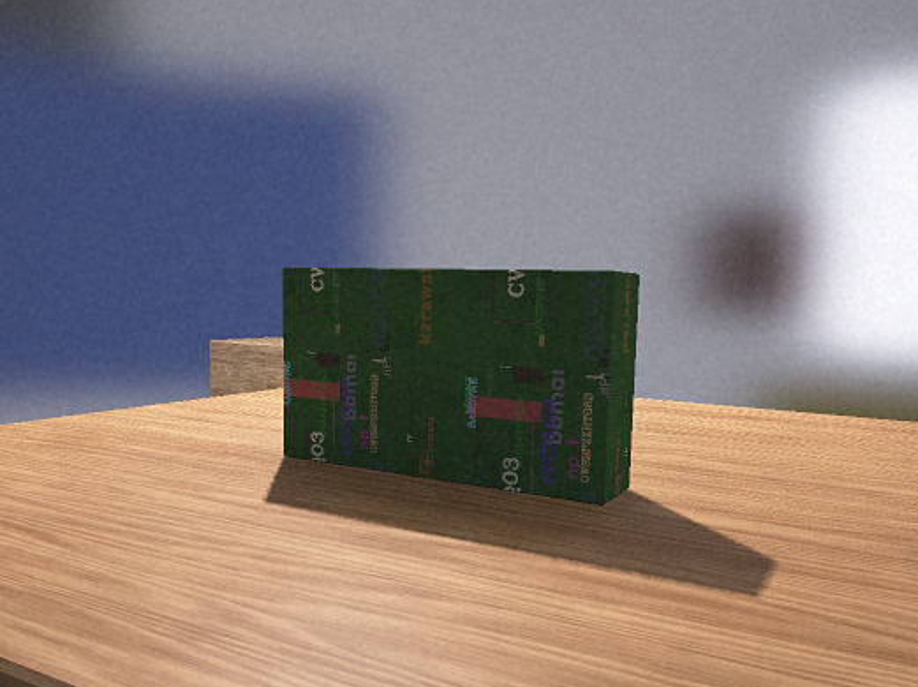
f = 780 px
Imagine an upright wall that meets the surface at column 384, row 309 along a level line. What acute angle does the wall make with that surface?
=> About 0°.
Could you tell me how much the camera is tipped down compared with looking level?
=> About 4°.
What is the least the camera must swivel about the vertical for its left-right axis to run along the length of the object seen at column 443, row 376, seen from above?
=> About 30°.
